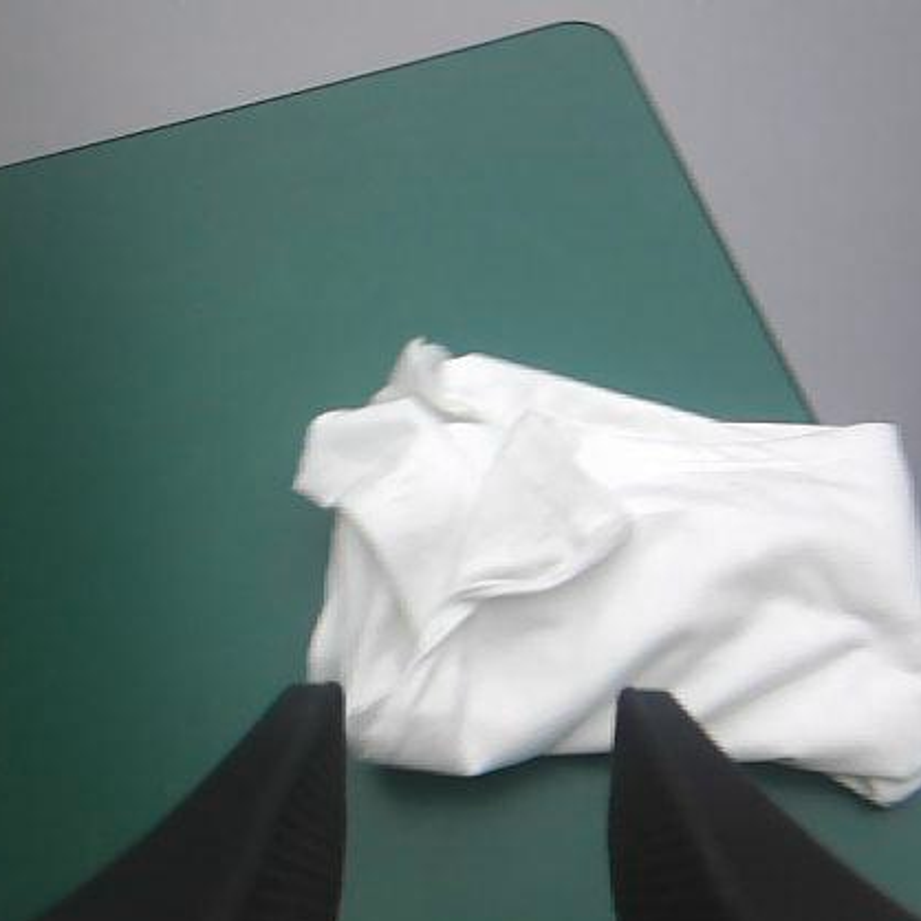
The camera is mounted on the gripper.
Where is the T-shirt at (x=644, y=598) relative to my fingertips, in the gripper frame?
74 millimetres right; 137 millimetres down; 310 millimetres forward.
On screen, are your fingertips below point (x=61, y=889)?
No.
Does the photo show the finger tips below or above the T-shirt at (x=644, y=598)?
Below.
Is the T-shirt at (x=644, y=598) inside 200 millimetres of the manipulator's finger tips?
No.
